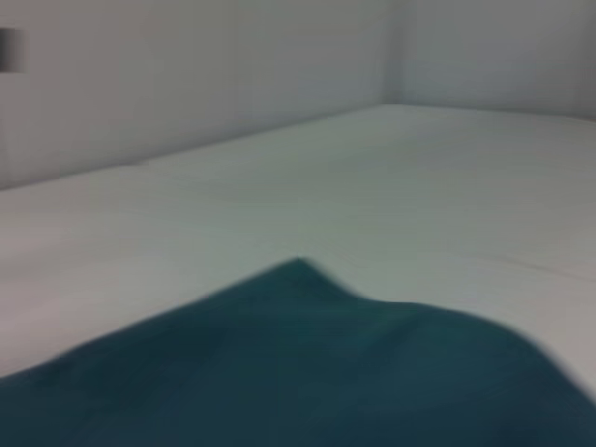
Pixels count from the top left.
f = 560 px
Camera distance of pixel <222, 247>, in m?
0.499 m
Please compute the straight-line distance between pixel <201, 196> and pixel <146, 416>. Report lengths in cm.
39.7 cm
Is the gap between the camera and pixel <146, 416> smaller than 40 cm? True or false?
true
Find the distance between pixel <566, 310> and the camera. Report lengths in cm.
36.3 cm
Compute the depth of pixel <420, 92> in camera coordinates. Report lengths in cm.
115.1 cm
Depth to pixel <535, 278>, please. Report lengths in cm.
40.7 cm
